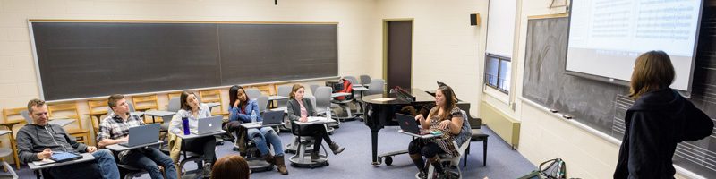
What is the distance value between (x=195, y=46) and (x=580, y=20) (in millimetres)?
5730

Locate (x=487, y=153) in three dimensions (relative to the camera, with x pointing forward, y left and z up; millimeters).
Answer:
(5559, -1756, -869)

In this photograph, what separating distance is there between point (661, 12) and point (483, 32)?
4.21 meters

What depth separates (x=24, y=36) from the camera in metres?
5.47

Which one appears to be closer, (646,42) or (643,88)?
(643,88)

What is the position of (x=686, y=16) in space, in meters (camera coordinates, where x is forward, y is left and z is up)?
(2.56, -2.06, 0.46)

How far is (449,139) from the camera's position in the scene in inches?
164

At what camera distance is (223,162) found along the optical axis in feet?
6.25

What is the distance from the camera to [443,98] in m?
4.16

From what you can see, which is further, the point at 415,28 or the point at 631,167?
the point at 415,28

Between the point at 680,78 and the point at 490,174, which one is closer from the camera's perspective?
the point at 680,78

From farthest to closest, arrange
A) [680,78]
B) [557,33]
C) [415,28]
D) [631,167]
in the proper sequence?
[415,28] → [557,33] → [680,78] → [631,167]

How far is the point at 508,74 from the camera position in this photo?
6195 mm

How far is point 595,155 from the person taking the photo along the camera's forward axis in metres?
3.66

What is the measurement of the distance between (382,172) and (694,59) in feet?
10.4

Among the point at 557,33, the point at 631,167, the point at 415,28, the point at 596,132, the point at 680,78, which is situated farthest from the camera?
the point at 415,28

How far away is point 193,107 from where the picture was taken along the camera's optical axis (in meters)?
4.55

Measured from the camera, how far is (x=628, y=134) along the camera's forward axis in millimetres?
2107

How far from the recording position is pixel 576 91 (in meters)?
4.01

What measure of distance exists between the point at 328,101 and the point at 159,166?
335 centimetres

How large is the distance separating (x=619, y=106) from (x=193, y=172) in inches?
171

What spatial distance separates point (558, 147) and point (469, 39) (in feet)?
10.4

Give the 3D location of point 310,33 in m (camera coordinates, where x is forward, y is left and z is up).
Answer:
(8.15, 0.95, 1.11)
